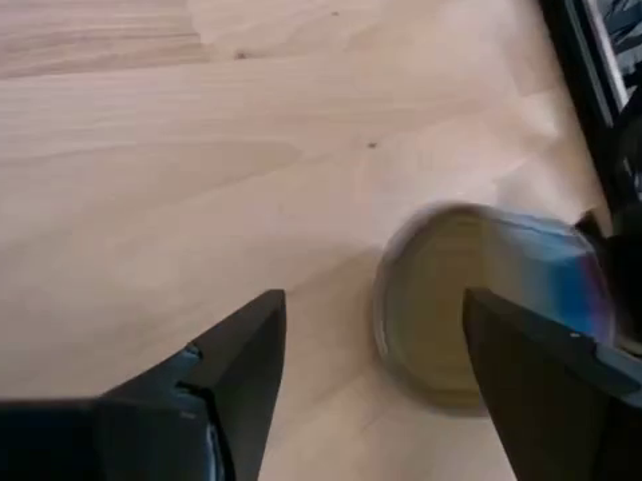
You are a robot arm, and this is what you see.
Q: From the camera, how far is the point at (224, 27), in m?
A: 0.180 m.
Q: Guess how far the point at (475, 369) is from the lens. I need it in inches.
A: 3.8 in.
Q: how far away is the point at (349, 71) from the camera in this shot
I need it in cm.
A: 22.3 cm.
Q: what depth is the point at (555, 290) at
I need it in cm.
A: 14.9 cm.
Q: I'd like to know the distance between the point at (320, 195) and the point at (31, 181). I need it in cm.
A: 10.8 cm.
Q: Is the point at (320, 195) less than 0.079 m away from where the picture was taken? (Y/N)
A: N.
